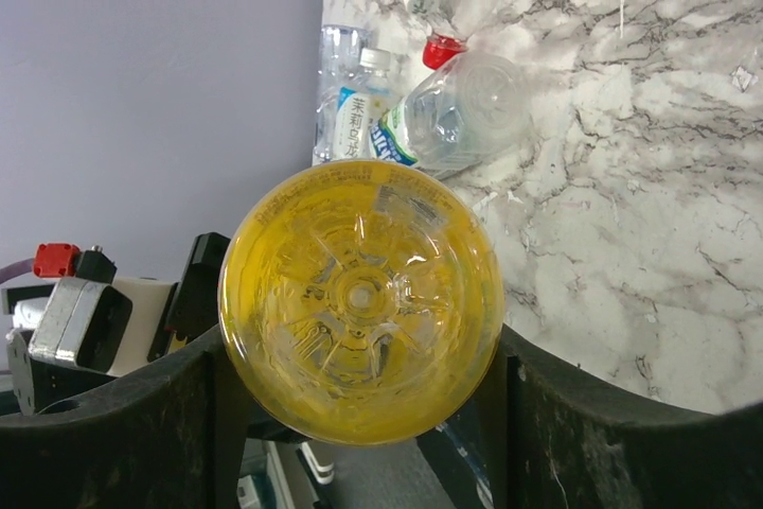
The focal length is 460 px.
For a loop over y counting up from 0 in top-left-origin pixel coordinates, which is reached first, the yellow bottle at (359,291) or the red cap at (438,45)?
the red cap
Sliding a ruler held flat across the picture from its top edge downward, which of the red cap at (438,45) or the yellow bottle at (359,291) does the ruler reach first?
the red cap
